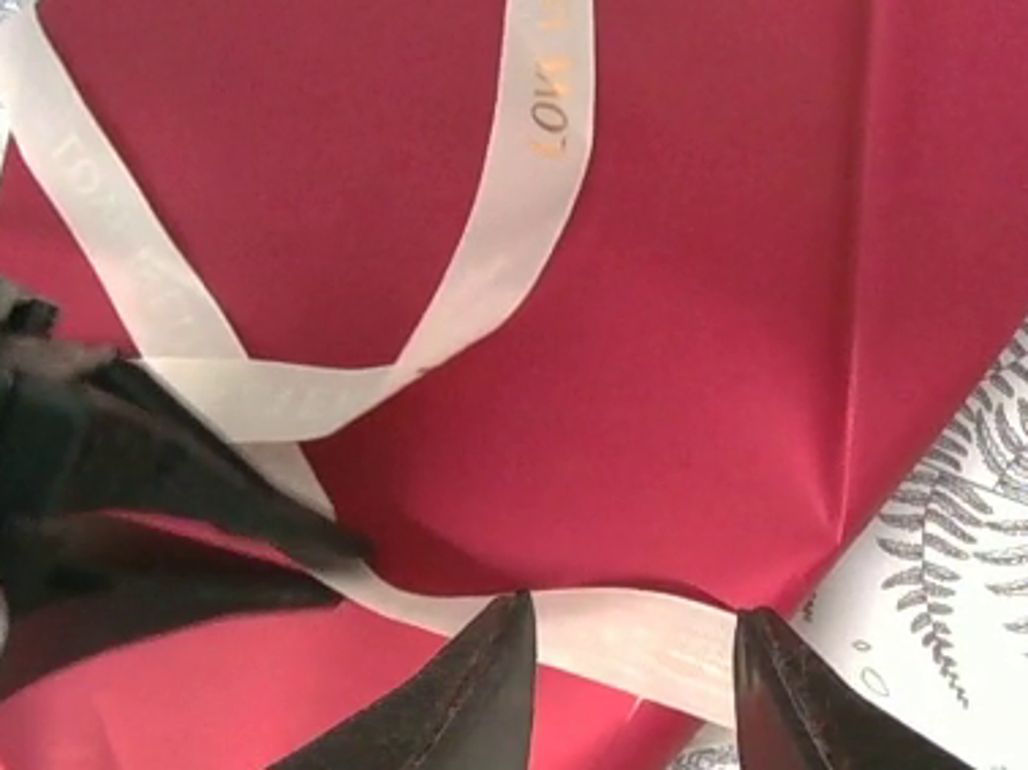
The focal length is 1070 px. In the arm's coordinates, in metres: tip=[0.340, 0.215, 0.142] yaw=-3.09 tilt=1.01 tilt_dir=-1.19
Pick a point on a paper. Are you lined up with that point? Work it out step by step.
Paper: at (858, 197)
Going straight down, the gripper lands at: (879, 596)
Gap right in the picture: about 0.009 m
Gap up in the picture: about 0.083 m
Picture right, in the arm's axes = (cos(yaw), sin(yaw)) = (cos(-3.09), sin(-3.09)) = (-0.999, -0.052)
Picture up, in the arm's axes = (-sin(yaw), cos(yaw)) = (0.052, -0.999)
Move = gap right * picture right + gap up * picture up = 0.009 * (-0.999, -0.052) + 0.083 * (0.052, -0.999) = (-0.005, -0.083) m
Goal = tip + move = (0.340, 0.215) + (-0.005, -0.083) = (0.335, 0.132) m
Distance to move = sqrt((-0.005)^2 + (-0.083)^2) = 0.083 m
Lined up (within 0.02 m)? 0.083 >= 0.02, so no
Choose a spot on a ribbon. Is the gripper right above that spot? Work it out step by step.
Ribbon: at (507, 197)
Going straight down, the gripper lands at: (879, 596)
Gap right in the picture: about -0.075 m
Gap up in the picture: about 0.095 m
Picture right, in the arm's axes = (cos(yaw), sin(yaw)) = (cos(-3.09), sin(-3.09)) = (-0.999, -0.052)
Picture up, in the arm's axes = (-sin(yaw), cos(yaw)) = (0.052, -0.999)
Move = gap right * picture right + gap up * picture up = -0.075 * (-0.999, -0.052) + 0.095 * (0.052, -0.999) = (0.080, -0.091) m
Goal = tip + move = (0.340, 0.215) + (0.080, -0.091) = (0.420, 0.124) m
Distance to move = sqrt(0.080^2 + (-0.091)^2) = 0.121 m
Lined up (within 0.02 m)? 0.121 >= 0.02, so no
